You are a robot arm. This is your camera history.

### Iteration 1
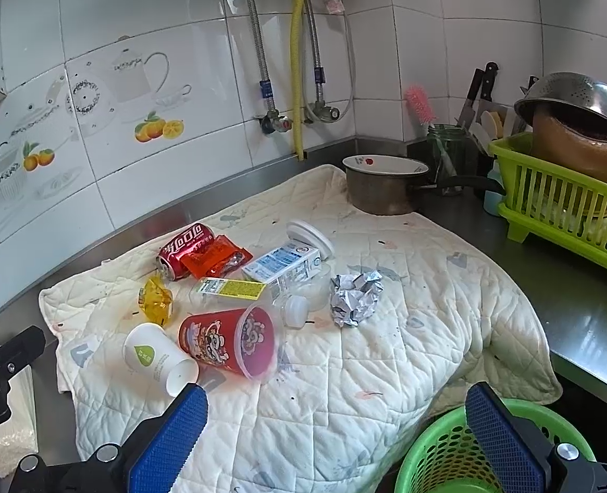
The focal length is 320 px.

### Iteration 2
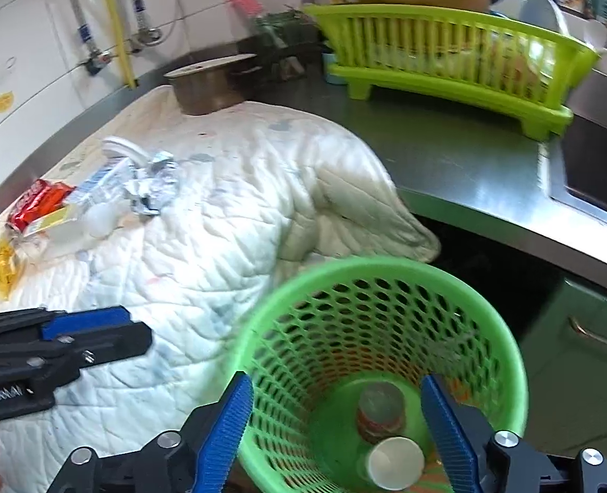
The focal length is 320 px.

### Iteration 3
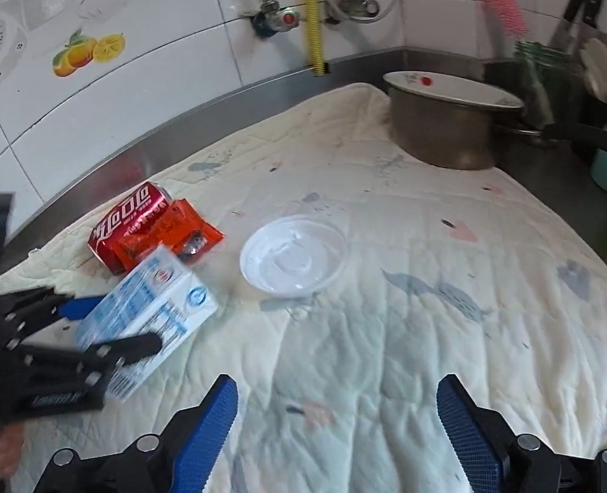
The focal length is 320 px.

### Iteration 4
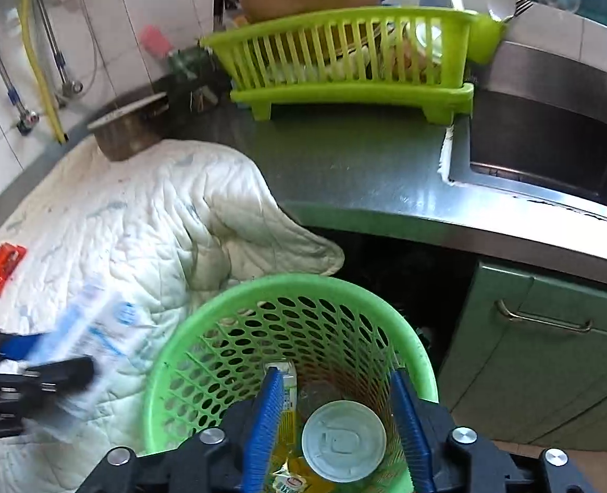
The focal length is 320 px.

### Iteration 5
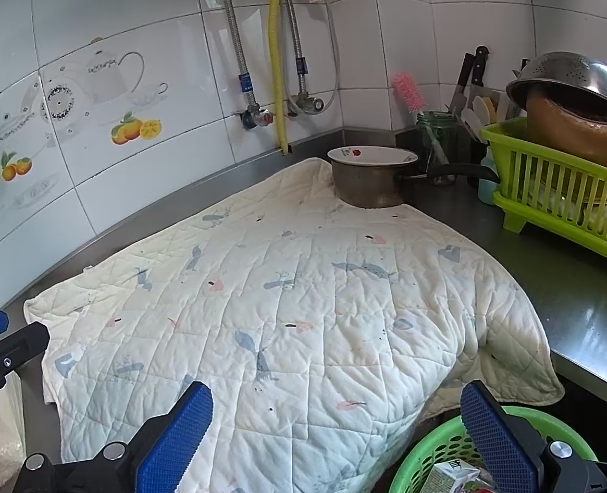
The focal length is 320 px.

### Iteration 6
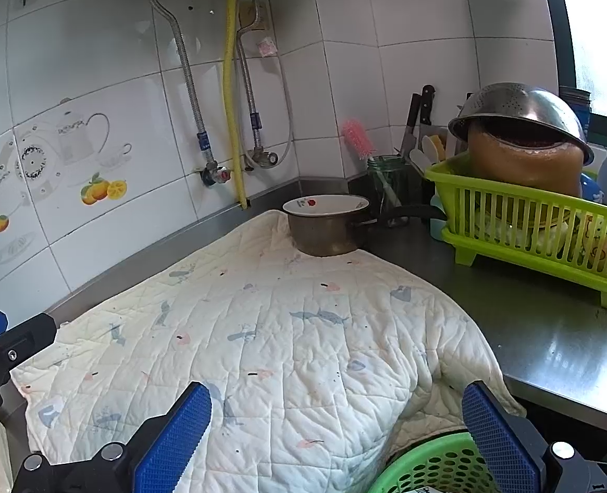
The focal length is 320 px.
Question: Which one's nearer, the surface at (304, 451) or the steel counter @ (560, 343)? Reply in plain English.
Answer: The surface at (304, 451) is closer to the camera.

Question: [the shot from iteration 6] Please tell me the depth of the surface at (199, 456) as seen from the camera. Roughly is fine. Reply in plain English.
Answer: 12 inches or so.

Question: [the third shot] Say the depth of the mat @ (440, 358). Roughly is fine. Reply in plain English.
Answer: That's 8 inches.

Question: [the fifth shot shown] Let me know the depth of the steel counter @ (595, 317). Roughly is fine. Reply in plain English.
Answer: Maybe 12 inches.

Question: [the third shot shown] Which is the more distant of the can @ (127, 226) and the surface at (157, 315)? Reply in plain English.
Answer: The can @ (127, 226) is more distant.

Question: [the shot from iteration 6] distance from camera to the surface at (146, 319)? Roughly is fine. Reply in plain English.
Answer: About 23 inches.

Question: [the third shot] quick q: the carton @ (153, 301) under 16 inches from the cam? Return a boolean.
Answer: true

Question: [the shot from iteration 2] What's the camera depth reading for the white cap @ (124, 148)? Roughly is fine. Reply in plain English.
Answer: It's roughly 16 inches from the lens.

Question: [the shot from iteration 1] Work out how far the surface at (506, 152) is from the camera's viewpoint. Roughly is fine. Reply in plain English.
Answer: Its depth is about 18 inches.

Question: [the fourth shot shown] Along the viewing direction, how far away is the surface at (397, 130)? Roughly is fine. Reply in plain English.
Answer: I'd say 16 inches.

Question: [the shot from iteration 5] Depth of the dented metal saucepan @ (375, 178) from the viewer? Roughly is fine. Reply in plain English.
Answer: That's 23 inches.

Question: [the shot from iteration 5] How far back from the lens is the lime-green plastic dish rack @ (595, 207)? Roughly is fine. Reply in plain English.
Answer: 13 inches.

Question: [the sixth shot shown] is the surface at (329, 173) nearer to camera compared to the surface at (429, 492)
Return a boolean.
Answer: false

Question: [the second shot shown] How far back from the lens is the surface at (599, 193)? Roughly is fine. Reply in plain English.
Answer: Its depth is about 11 inches.

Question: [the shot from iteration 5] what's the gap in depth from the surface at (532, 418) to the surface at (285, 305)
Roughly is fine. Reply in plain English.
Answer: By about 6 inches.

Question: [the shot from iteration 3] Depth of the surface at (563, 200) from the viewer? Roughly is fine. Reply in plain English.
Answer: Estimated at 12 inches.

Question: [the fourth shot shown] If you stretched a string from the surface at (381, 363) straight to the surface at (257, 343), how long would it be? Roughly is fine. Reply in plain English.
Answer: Somewhere around 6 inches.

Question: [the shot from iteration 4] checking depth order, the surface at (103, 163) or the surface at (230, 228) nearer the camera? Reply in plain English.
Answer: I'd say the surface at (230, 228).

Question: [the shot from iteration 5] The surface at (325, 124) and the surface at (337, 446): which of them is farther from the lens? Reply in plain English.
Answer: The surface at (325, 124) is further.

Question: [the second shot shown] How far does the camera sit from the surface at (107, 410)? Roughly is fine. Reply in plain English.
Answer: It's about 8 inches away.

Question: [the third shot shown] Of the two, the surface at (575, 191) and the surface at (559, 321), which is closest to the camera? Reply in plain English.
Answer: The surface at (559, 321), by the look of it.

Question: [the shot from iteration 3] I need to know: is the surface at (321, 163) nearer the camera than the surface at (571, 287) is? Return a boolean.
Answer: false

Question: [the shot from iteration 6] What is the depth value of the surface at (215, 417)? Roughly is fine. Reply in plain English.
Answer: The depth is 14 inches.

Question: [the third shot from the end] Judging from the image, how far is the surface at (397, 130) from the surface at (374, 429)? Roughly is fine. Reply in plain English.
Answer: Close to 15 inches.

